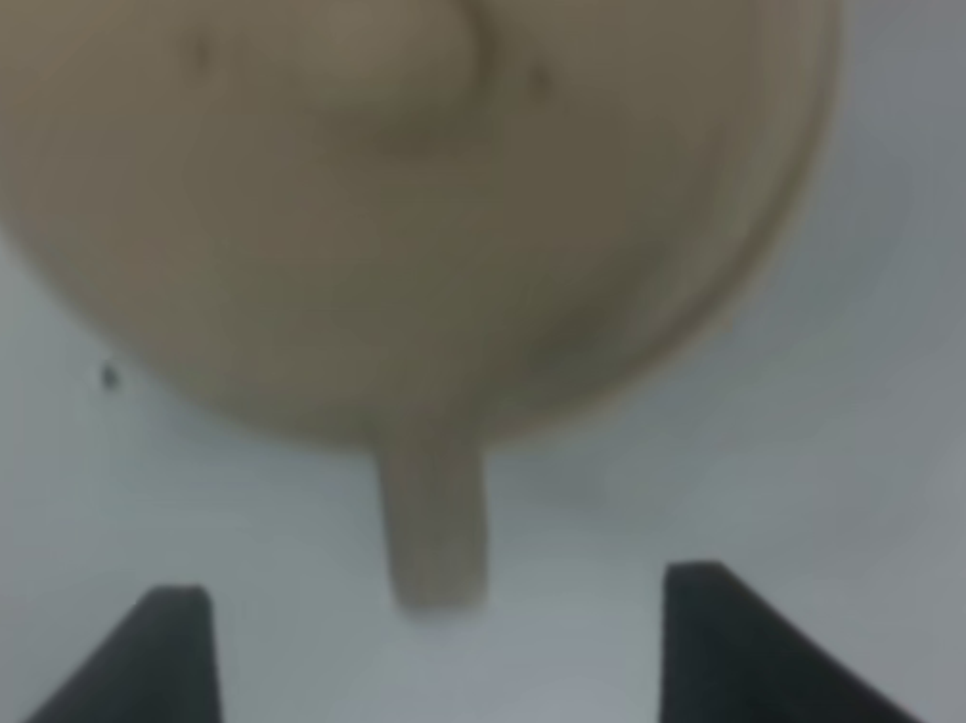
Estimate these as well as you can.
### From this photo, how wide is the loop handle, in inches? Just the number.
0.6

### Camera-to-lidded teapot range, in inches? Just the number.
6.1

